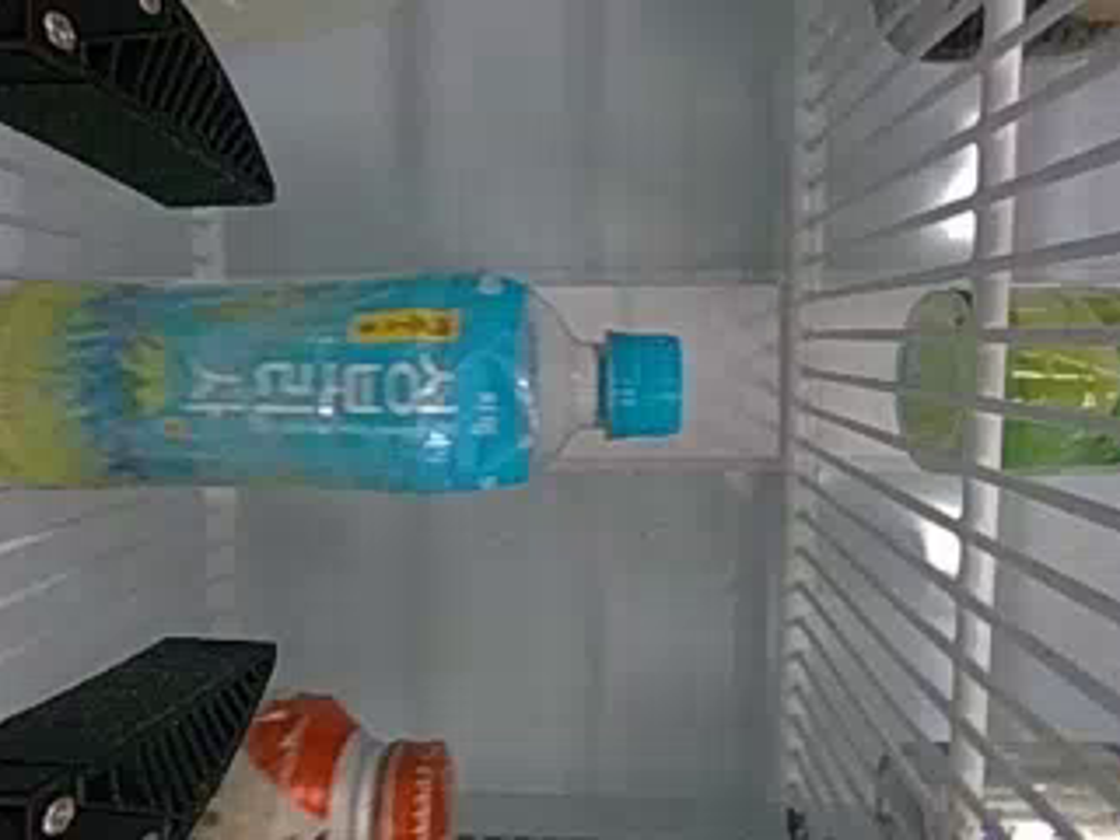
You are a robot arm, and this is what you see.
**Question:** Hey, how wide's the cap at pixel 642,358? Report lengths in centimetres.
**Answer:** Probably around 2.2 cm.

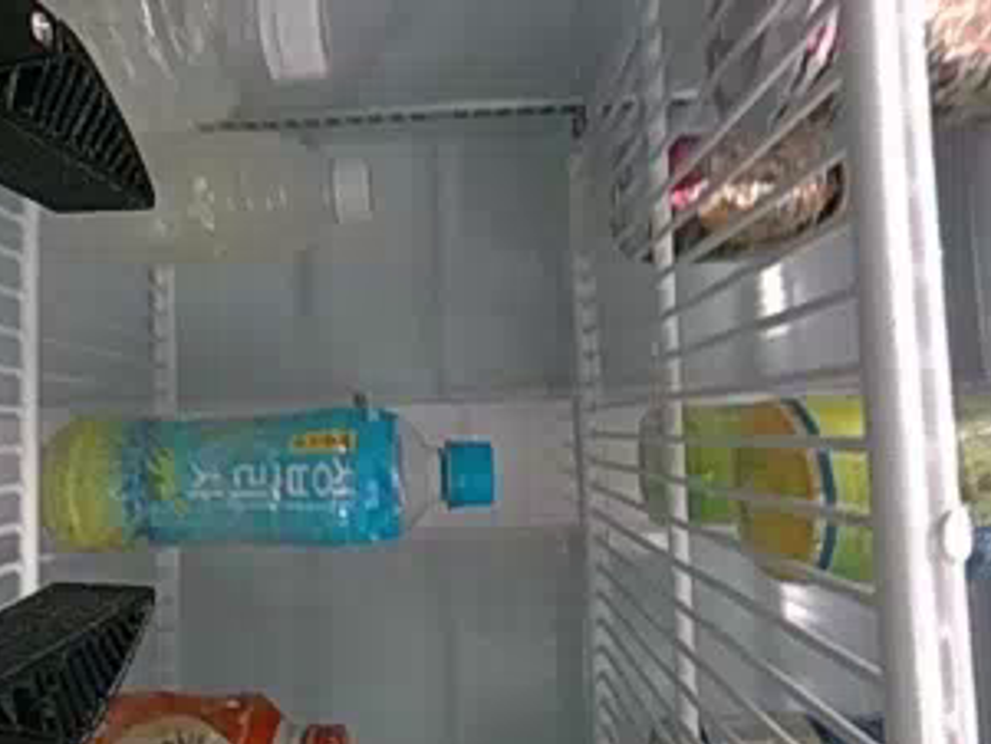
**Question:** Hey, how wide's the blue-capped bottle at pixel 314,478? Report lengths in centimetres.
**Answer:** Probably around 5.4 cm.

